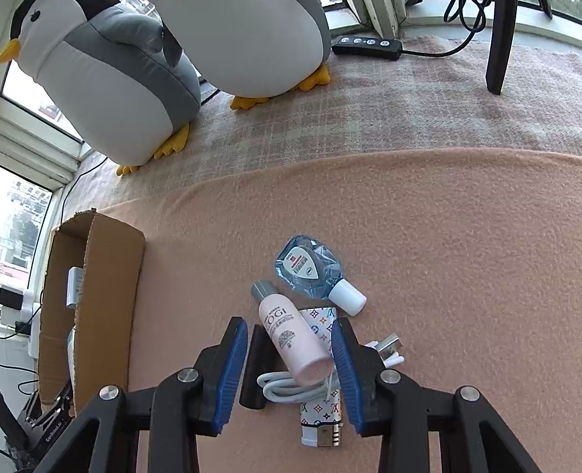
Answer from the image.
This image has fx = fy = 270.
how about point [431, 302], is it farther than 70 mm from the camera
Yep
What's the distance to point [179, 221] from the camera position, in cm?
About 23.2 cm.
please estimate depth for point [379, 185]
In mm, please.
It's 161 mm away.
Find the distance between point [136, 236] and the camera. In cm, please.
Depth: 23.5 cm.
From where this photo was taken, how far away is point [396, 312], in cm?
Maybe 13.3 cm.
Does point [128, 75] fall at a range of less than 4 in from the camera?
Nope
